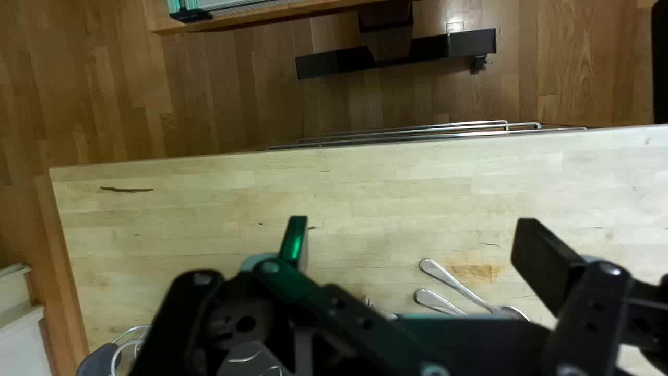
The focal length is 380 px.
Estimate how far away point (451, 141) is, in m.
0.46
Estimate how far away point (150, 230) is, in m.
0.55
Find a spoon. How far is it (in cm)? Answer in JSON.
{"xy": [425, 296], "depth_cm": 50.5}
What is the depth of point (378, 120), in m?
1.33
